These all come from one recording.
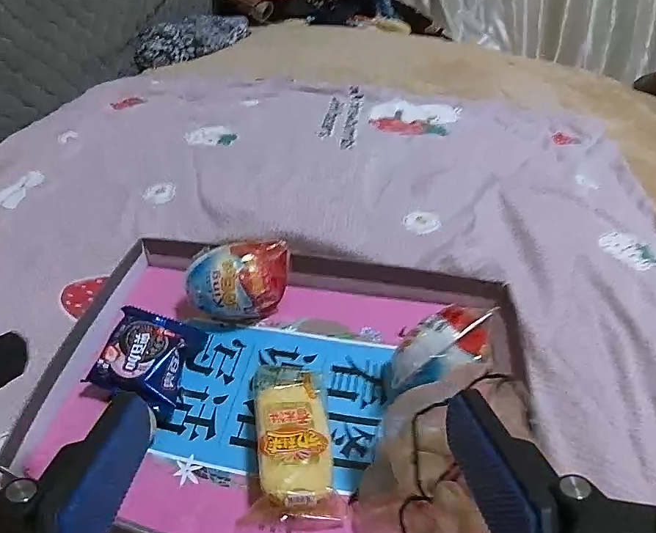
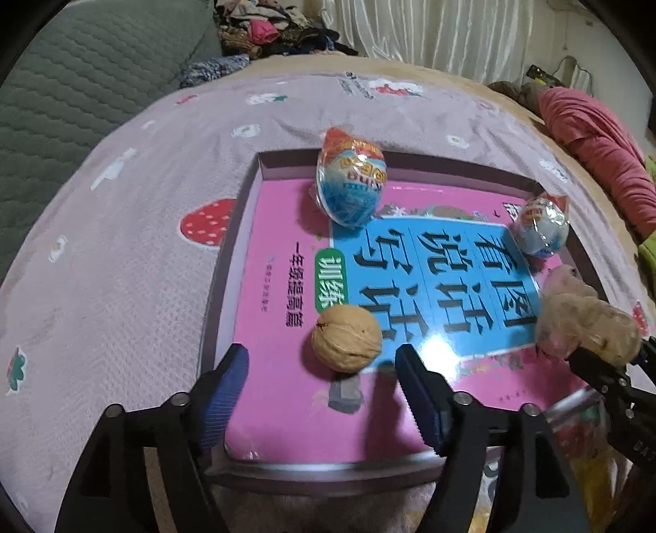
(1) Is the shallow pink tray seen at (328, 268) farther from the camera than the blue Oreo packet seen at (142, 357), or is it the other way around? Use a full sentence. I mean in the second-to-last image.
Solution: Between the shallow pink tray seen at (328, 268) and the blue Oreo packet seen at (142, 357), the object deeper in the scene is the shallow pink tray.
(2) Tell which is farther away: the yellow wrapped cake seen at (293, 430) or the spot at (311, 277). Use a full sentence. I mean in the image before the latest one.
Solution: Between the yellow wrapped cake seen at (293, 430) and the spot at (311, 277), the more distant from the lens is the spot at (311, 277).
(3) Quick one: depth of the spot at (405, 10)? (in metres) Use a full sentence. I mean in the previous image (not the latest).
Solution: From the lens, the spot at (405, 10) is about 1.789 m away.
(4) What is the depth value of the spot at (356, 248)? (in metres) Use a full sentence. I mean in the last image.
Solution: Seen from the camera, the spot at (356, 248) lies at a depth of 0.171 m.
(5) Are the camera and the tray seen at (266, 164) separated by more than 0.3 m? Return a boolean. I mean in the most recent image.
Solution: False
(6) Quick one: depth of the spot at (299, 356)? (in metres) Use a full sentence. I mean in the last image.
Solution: From the look of it, the spot at (299, 356) is 0.130 m from the camera.
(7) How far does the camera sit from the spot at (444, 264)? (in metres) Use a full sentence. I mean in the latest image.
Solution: The estimated depth of the spot at (444, 264) from the camera is 0.163 m.
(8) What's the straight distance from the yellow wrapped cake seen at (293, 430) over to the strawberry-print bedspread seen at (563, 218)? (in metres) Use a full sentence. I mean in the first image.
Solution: From the yellow wrapped cake seen at (293, 430) to the strawberry-print bedspread seen at (563, 218) it is 0.374 m.
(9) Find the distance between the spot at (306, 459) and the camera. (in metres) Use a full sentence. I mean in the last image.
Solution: Looking through the camera, the spot at (306, 459) is about 0.101 m away.
